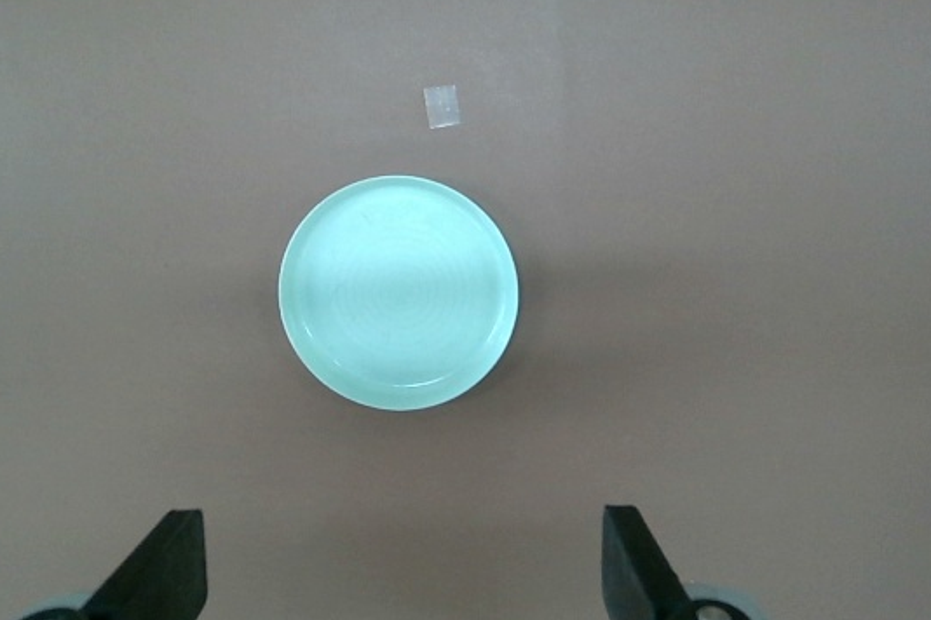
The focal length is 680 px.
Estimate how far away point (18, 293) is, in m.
0.543
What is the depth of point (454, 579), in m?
0.575
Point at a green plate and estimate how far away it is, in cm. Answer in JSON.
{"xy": [396, 281], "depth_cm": 53.3}
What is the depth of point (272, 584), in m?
0.580
